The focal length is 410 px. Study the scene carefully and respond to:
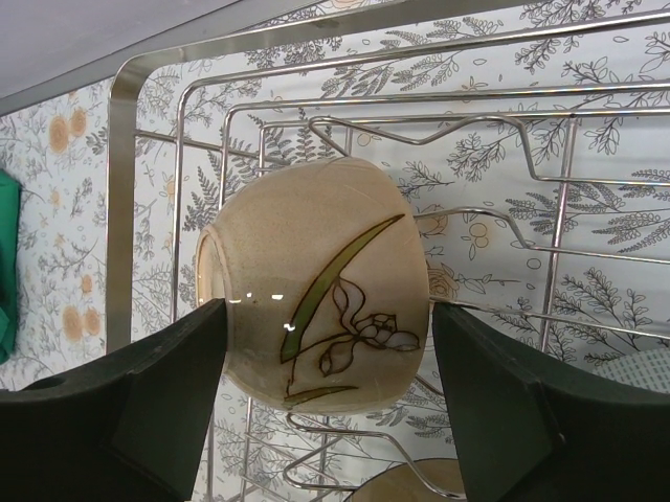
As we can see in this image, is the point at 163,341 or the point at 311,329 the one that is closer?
the point at 163,341

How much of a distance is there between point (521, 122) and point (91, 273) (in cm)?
40.9

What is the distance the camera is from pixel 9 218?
0.478 metres

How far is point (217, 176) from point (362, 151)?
125 mm

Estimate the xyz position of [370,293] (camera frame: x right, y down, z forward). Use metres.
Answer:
(0.011, 0.012, 0.136)

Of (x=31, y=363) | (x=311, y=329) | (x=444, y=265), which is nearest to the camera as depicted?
(x=311, y=329)

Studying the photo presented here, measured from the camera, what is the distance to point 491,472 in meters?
0.092

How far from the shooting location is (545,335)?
0.671ft

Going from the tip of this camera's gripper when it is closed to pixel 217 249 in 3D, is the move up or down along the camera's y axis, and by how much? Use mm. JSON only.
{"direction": "up", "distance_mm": 21}

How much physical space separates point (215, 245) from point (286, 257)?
2.8 cm

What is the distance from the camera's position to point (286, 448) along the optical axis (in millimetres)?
296

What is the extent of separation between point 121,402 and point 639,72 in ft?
0.751

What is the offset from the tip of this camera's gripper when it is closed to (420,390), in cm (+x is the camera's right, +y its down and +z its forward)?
(5.1, 6.0, 9.1)

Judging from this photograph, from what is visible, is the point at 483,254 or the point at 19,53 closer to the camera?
the point at 483,254

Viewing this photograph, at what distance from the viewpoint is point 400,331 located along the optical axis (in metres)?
0.142

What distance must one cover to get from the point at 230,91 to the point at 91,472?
0.285m

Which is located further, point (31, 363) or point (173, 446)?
point (31, 363)

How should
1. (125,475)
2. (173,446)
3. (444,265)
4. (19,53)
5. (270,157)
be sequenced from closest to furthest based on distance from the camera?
(125,475) → (173,446) → (444,265) → (270,157) → (19,53)

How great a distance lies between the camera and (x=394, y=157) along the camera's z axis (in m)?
0.240

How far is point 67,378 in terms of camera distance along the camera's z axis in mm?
79

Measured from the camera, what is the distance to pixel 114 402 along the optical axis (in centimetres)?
7.2

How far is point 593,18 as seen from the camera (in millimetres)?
187

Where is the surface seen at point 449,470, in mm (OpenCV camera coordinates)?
(64, 121, 230)

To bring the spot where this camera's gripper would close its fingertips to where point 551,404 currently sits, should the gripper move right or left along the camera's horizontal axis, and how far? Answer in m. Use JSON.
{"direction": "right", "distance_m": 0.037}

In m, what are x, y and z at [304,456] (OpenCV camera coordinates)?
(-0.022, 0.141, 0.288)

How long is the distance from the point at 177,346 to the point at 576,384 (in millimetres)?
85

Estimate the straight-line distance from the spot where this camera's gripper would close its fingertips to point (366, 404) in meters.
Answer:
0.037
